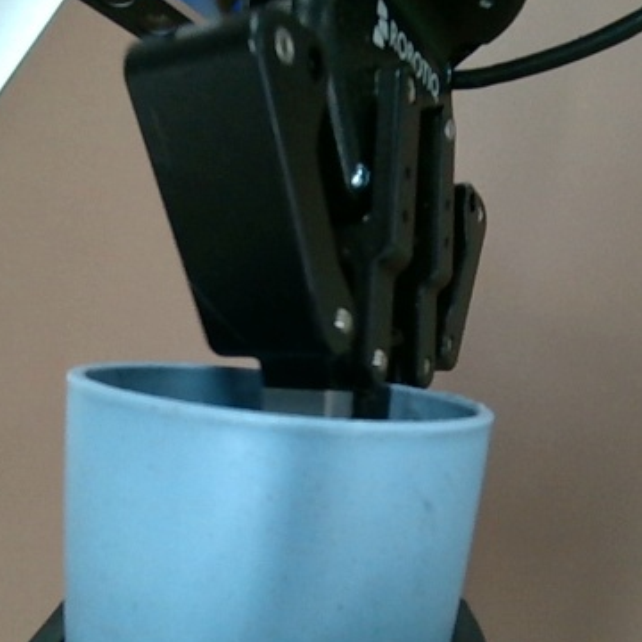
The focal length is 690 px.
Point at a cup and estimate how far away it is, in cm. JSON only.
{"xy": [268, 560], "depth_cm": 10.0}
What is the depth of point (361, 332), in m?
0.136
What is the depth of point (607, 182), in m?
0.559
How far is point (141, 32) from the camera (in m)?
0.173
